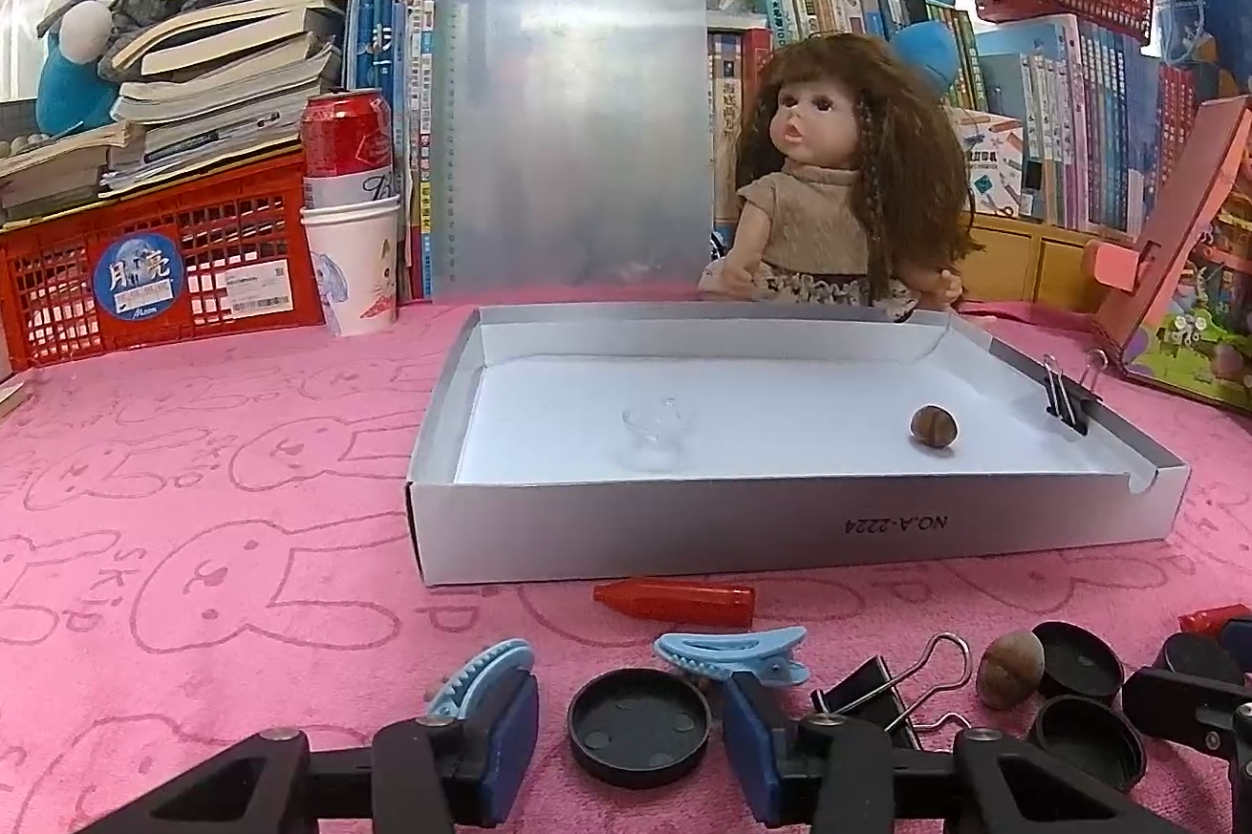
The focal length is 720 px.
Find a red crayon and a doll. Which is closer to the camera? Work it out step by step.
Red crayon: pixel (638, 598), depth: about 20.4 cm
Doll: pixel (851, 159), depth: about 44.4 cm
Depths: 20.4 < 44.4
Closer: red crayon
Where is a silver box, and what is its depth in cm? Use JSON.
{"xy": [707, 512], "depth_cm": 21.1}
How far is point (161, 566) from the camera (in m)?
0.225
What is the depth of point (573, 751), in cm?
15.9
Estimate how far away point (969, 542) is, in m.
0.231
